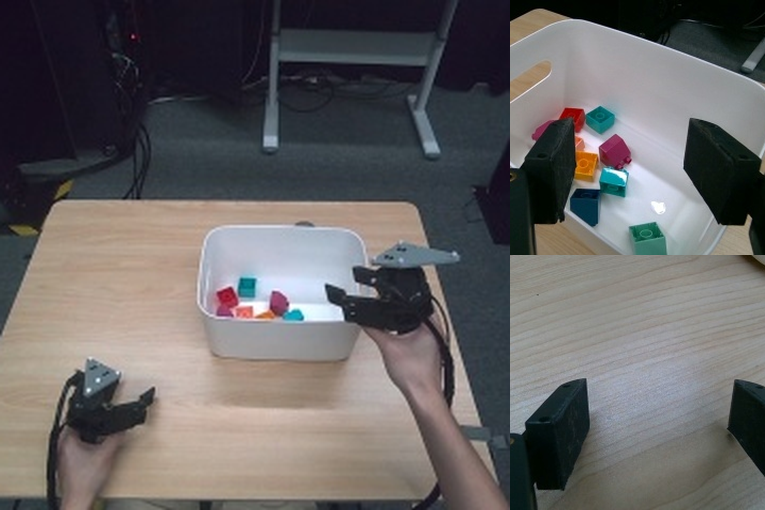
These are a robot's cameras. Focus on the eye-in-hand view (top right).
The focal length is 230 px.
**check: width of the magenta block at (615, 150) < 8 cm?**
Yes

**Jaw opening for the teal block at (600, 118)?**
3.7 cm

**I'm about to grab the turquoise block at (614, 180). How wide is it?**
3.0 cm

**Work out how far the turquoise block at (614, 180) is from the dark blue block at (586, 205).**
4.1 cm

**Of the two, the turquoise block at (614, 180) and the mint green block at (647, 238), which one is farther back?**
The turquoise block

